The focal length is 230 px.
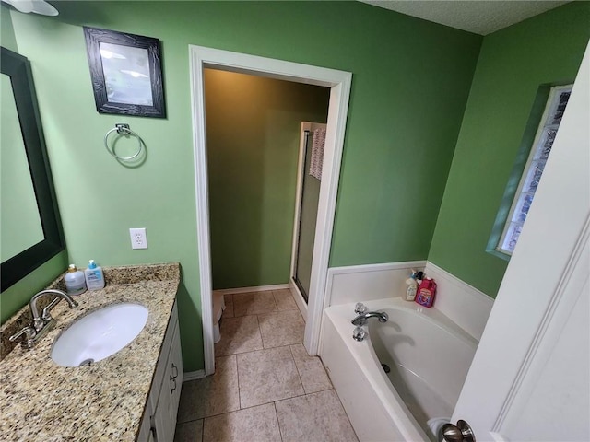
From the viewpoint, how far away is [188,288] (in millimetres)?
1433

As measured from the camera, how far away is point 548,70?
1146 millimetres

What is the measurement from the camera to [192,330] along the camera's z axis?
1530 millimetres

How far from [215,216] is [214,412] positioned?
5.01 ft

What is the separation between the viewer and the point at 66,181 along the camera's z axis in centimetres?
110

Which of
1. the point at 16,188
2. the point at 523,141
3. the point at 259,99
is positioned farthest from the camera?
the point at 259,99

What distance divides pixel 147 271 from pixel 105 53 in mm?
1057

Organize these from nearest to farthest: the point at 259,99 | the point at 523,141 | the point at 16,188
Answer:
the point at 16,188 < the point at 523,141 < the point at 259,99

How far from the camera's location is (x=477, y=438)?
1.90 feet

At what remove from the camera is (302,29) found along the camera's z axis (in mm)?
1177

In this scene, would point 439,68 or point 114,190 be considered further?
point 439,68

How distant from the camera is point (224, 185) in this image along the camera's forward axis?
2223mm

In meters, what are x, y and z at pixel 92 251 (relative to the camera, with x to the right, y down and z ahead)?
(-1.07, 0.16, 1.22)

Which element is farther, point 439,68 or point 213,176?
point 213,176

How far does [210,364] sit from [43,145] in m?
1.60

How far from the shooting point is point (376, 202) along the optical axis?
62.6 inches

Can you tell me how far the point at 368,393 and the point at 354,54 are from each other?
1.85 meters

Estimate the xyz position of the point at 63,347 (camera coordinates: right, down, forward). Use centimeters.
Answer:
(-95, 52, 94)

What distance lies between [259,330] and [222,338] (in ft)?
1.07

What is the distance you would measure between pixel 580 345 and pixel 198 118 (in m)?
1.43

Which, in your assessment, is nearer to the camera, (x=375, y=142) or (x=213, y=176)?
(x=375, y=142)

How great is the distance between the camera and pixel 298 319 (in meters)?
2.29

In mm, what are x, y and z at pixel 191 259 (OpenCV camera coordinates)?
(-621, 229, 1378)
